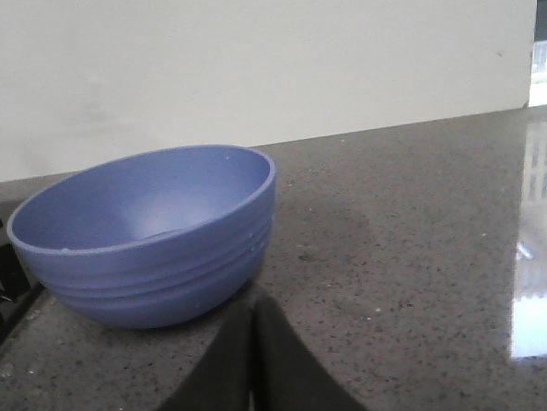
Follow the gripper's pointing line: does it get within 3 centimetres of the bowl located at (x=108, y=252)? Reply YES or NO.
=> NO
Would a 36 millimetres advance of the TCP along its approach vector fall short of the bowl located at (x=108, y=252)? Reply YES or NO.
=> YES
